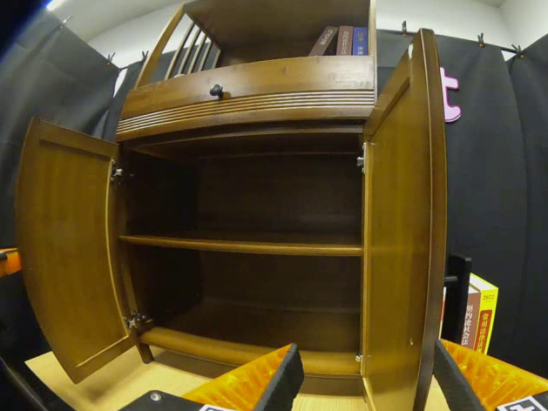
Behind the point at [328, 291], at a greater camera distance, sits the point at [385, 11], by 26.9 centimeters.
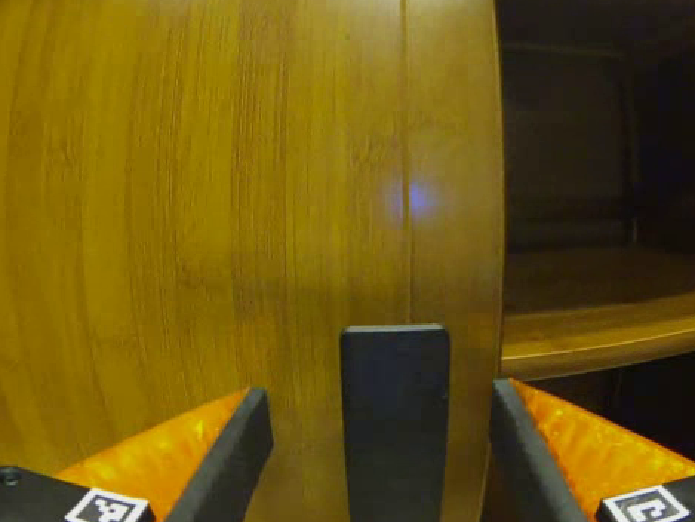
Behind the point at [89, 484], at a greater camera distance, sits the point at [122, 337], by 8.3 centimeters.
